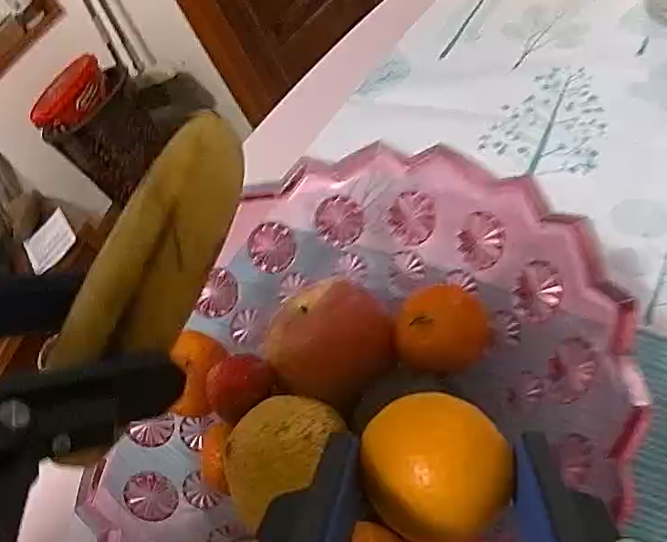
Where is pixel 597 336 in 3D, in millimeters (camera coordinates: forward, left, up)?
(207, -106, -26)

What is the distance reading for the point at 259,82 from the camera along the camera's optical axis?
1278mm

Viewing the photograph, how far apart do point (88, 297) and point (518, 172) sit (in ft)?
0.952

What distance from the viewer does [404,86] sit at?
445 millimetres

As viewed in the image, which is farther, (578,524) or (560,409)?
(560,409)

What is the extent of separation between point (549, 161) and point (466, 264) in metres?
0.118

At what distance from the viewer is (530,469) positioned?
0.324 ft

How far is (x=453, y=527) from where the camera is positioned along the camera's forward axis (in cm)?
10.2

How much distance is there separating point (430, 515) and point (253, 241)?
246 millimetres

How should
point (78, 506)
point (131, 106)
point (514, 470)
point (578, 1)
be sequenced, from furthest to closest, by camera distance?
point (131, 106) → point (578, 1) → point (78, 506) → point (514, 470)

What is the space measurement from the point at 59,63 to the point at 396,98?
124.2 centimetres

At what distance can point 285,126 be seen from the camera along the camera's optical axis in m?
0.475

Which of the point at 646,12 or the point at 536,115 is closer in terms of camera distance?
the point at 536,115

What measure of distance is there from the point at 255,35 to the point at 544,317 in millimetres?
1175

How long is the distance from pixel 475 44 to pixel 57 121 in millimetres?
1029

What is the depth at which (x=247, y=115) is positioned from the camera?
1.386 metres

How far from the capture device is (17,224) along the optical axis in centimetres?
132.9

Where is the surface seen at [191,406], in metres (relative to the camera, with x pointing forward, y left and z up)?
(0.278, 0.076, -0.069)

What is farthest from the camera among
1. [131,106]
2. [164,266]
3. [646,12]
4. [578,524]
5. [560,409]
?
[131,106]

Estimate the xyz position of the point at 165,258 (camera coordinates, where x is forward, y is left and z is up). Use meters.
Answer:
(0.136, 0.042, 0.003)

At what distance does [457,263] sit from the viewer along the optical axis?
0.941ft

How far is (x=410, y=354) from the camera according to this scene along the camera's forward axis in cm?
25.4

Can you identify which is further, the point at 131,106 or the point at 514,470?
the point at 131,106
